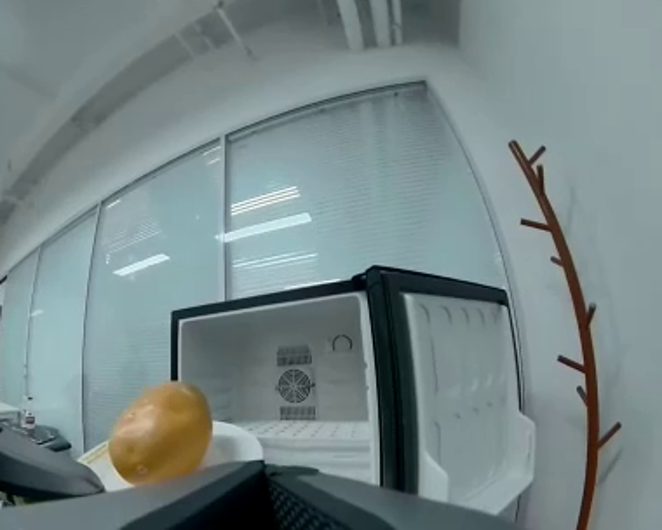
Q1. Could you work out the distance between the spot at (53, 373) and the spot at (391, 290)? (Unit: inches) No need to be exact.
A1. approx. 90 in

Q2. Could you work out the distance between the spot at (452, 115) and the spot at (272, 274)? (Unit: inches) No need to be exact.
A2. approx. 41 in

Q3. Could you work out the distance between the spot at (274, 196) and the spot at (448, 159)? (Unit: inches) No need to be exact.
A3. approx. 29 in

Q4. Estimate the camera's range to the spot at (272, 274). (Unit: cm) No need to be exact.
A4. approx. 104 cm

